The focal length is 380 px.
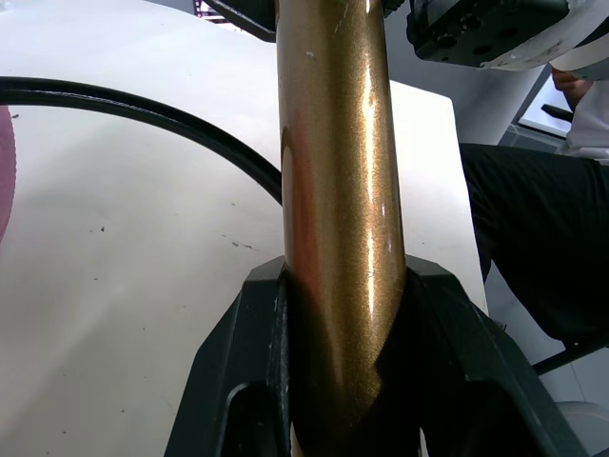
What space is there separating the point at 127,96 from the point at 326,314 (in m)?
0.102

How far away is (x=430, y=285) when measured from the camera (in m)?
0.069

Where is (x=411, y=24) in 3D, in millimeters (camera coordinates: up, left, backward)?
(69, -36, -126)

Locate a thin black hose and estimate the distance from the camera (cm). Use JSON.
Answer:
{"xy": [143, 109], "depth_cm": 12.8}

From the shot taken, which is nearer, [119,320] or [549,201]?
[119,320]

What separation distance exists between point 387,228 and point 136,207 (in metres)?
0.202

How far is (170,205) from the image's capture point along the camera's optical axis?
24.2 cm

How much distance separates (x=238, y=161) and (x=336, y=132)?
0.207 feet

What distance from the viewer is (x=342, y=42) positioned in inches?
3.02

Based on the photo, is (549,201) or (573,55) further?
(549,201)

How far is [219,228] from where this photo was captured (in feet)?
0.767

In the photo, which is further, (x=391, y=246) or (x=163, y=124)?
(x=163, y=124)

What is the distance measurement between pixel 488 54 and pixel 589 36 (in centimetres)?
5.0

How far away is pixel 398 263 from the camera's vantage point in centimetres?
7.5

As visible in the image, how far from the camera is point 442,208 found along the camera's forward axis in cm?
31.2

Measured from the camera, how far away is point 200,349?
6.3cm

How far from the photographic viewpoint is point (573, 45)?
14.1 centimetres

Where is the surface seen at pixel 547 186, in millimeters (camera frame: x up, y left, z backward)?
(80, -449, -690)
